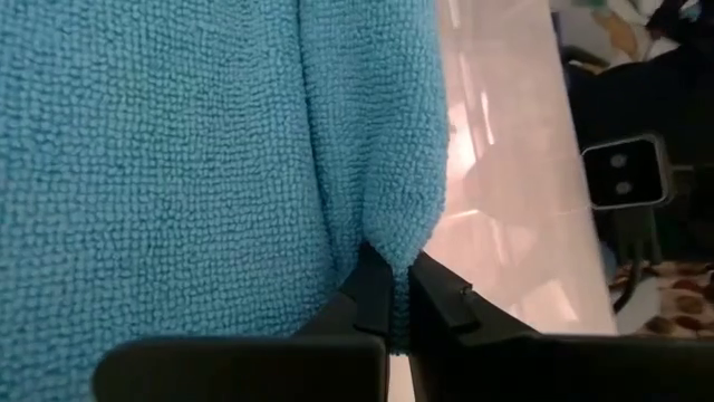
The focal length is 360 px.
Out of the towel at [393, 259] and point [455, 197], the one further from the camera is point [455, 197].
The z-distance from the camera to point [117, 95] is 9.0cm.
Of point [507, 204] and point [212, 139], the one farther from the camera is point [507, 204].
